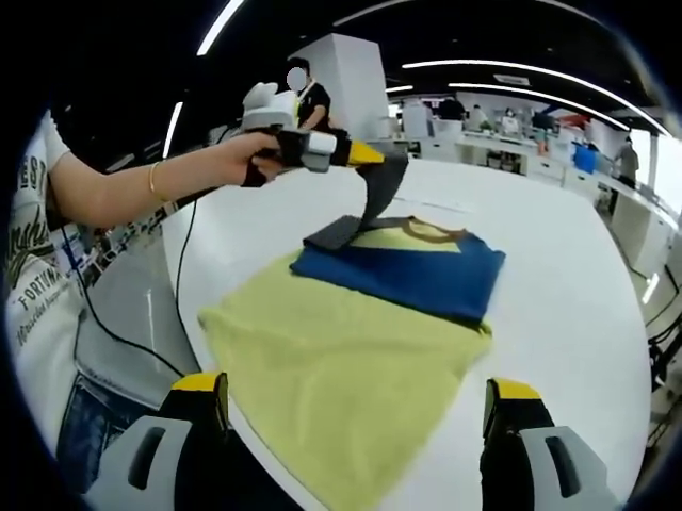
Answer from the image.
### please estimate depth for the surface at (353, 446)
15.1 cm

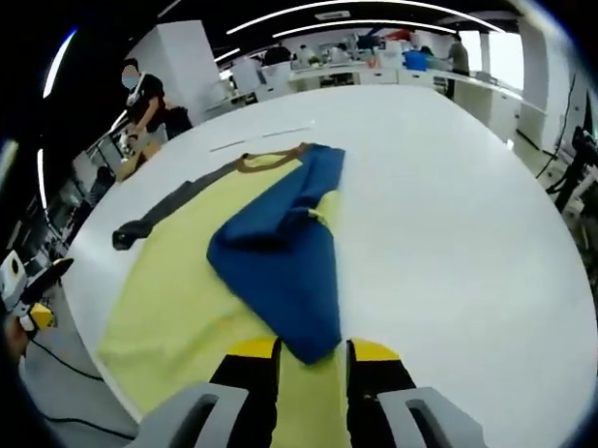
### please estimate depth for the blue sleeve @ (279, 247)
18.6 cm

